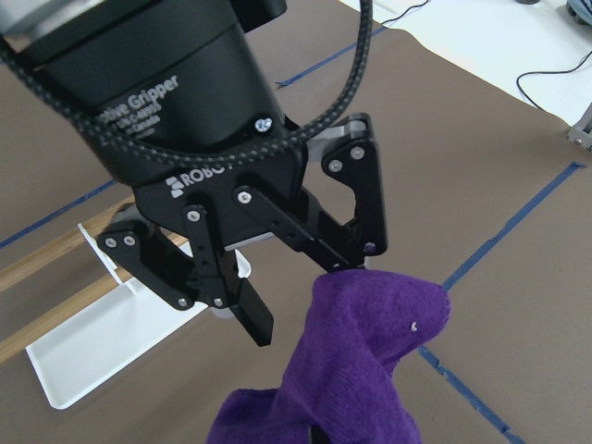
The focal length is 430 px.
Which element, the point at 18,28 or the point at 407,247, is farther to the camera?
the point at 407,247

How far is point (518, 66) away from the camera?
87.3 cm

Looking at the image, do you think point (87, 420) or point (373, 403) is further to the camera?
point (87, 420)

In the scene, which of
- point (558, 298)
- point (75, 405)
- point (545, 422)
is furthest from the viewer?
point (558, 298)

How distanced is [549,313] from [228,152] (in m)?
0.451

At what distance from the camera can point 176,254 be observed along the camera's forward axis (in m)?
0.193

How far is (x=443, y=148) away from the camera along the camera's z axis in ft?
1.978

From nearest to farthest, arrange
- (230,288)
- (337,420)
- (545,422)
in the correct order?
(337,420), (230,288), (545,422)

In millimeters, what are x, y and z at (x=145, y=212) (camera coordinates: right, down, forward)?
(-57, -3, 160)

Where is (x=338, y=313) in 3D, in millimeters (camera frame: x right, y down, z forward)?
(15, 35, 161)

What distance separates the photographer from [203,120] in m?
0.133

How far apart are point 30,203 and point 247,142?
0.561 m

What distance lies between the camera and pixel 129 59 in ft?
0.394

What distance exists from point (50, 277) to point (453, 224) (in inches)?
19.47

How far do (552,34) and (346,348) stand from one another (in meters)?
1.049

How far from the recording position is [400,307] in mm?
169

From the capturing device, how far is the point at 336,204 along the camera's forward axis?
55.4 centimetres

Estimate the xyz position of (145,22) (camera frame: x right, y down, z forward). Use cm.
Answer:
(-4.1, -5.3, 11.5)

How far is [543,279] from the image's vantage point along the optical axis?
1.581 feet

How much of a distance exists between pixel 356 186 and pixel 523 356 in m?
0.375

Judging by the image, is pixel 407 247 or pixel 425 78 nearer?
pixel 407 247

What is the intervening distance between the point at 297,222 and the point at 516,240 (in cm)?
43.8

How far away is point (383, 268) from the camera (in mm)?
499
